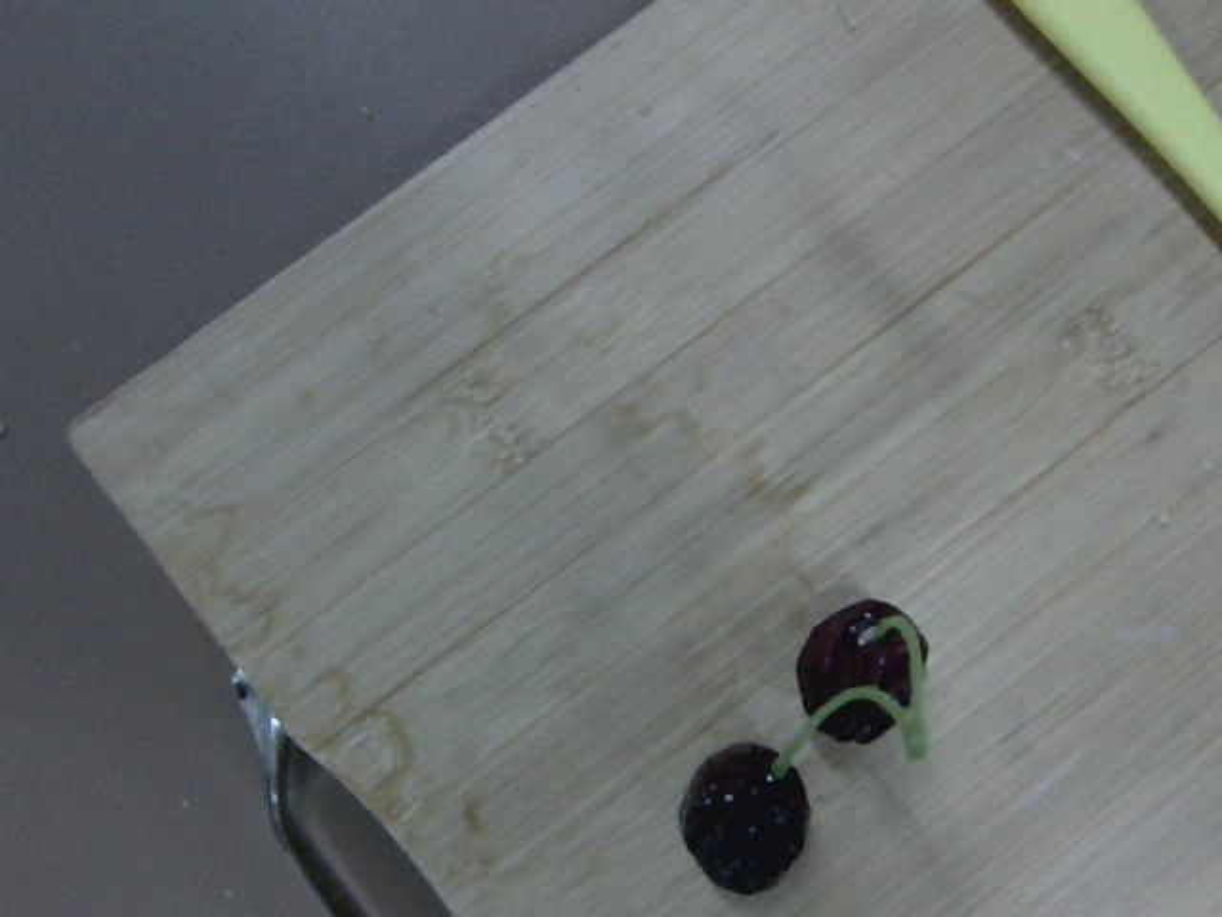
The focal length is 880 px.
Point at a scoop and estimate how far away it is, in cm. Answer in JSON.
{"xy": [1110, 39], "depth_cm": 18.3}
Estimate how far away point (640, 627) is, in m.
0.18
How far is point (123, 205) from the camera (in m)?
0.20
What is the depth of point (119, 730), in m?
0.20
